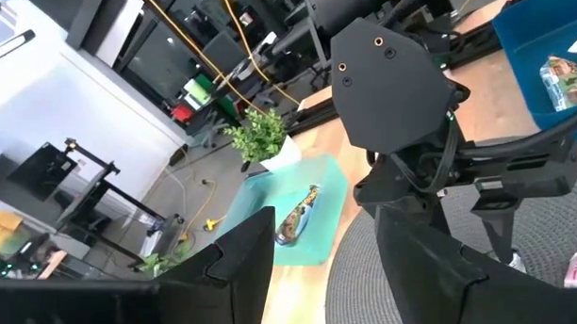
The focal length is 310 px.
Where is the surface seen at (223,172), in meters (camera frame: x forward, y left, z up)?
(3.637, 0.768, -0.130)

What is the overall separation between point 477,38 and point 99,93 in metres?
5.178

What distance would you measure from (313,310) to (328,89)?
0.616m

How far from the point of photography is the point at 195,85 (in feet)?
8.769

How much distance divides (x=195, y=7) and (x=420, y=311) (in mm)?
4547

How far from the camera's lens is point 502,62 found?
486 millimetres

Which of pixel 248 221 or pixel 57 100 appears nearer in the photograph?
pixel 248 221

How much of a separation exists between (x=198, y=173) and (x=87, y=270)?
1.836m

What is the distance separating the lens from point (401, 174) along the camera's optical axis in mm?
220

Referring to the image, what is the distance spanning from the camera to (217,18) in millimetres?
3996

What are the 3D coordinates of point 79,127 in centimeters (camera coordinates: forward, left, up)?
(437.7, 301.1, 49.5)

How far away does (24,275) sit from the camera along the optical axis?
2.658 meters

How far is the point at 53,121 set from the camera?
13.670ft

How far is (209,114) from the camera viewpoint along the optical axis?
188.52 inches

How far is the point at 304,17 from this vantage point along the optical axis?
1038 mm

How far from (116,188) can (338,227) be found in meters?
3.457

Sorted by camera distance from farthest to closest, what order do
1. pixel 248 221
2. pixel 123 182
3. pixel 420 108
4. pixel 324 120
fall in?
pixel 123 182 > pixel 324 120 > pixel 420 108 > pixel 248 221

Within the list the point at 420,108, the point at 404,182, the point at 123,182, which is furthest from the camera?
the point at 123,182

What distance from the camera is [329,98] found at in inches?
32.01

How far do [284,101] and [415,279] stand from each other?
3812 millimetres

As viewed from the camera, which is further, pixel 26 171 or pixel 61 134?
pixel 61 134

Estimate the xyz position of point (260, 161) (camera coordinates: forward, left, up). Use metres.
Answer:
(0.693, 0.063, 0.001)

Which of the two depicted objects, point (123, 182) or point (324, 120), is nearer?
point (324, 120)
